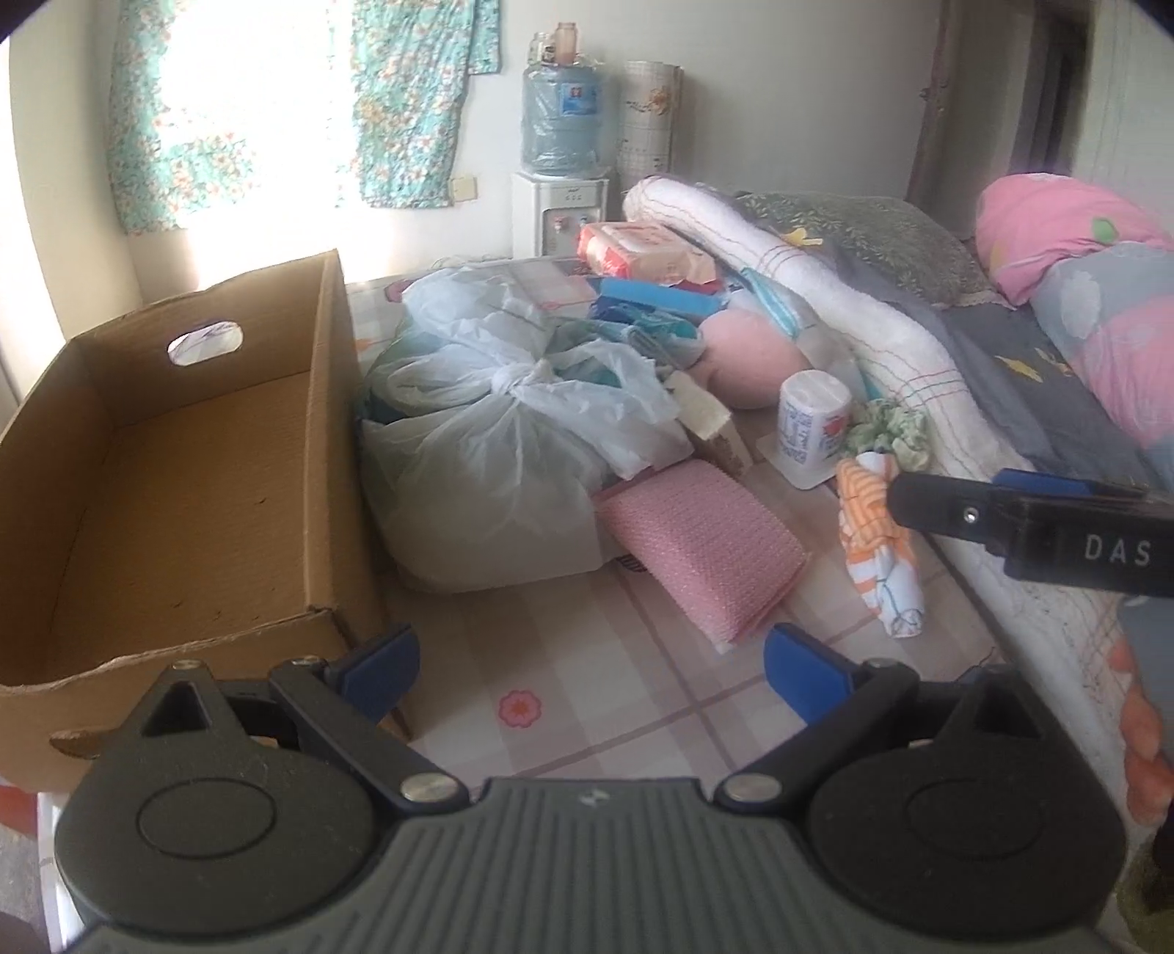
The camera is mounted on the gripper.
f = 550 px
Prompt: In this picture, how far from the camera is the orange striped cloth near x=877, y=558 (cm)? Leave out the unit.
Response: 28.5

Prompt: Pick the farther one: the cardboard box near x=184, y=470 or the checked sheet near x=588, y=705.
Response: cardboard box

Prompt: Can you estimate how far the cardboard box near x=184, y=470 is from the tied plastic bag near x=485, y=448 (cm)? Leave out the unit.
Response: 28.6

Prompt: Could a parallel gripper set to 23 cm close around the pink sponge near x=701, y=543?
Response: yes

